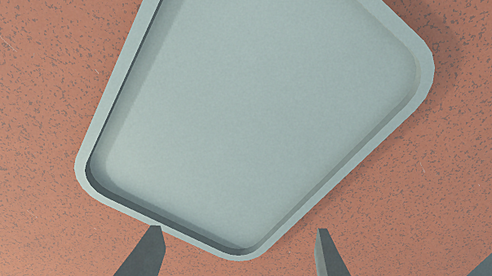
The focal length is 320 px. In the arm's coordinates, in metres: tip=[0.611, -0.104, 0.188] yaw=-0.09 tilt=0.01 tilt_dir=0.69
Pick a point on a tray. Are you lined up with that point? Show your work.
Tray: pixel (247, 108)
Going straight down, the gripper lands at: (250, 121)
Offset right in the image: about -0.002 m
Offset up in the image: about 0.010 m
Image right, in the arm's axes = (cos(yaw), sin(yaw)) = (cos(-0.09), sin(-0.09)) = (0.996, -0.090)
Image up, in the arm's axes = (-sin(yaw), cos(yaw)) = (0.090, 0.996)
Move = offset right * image right + offset up * image up = -0.002 * (0.996, -0.090) + 0.010 * (0.090, 0.996) = (-0.001, 0.010) m
New position = tip + move = (0.611, -0.104) + (-0.001, 0.010) = (0.610, -0.094) m
Length of the move = sqrt((-0.001)^2 + 0.010^2) = 0.010 m
Lined up (within 0.02 m)? 0.010 < 0.02, so yes
